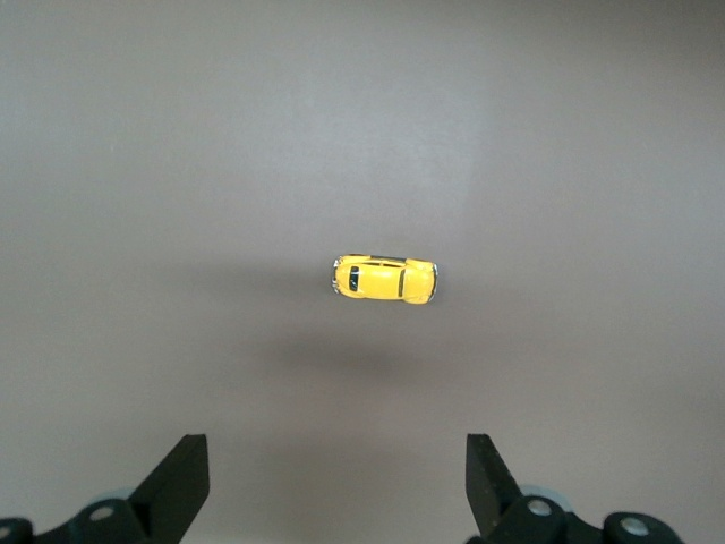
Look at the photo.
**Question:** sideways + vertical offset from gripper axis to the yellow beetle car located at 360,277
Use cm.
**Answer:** right 0.5 centimetres, up 3.8 centimetres

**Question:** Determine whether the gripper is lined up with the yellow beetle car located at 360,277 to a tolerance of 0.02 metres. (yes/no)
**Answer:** no

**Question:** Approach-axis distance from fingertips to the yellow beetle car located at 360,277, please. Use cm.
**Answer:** around 28.1 centimetres

